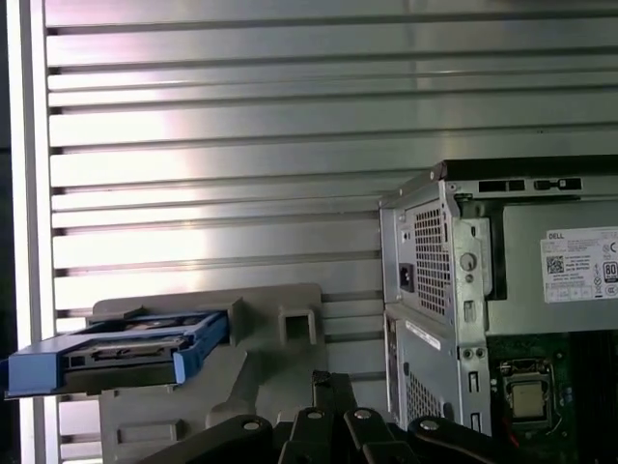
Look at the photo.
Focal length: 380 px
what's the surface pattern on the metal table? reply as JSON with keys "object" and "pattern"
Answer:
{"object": "metal table", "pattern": "parallel grooves"}
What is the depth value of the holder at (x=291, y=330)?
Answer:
13.5 in
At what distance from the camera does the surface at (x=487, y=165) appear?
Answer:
8.3 in
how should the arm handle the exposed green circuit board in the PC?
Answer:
avoid touching it, static-safe only
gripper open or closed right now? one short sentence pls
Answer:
The gripper looks closed.
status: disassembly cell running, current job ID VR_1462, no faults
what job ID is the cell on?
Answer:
VR_1462
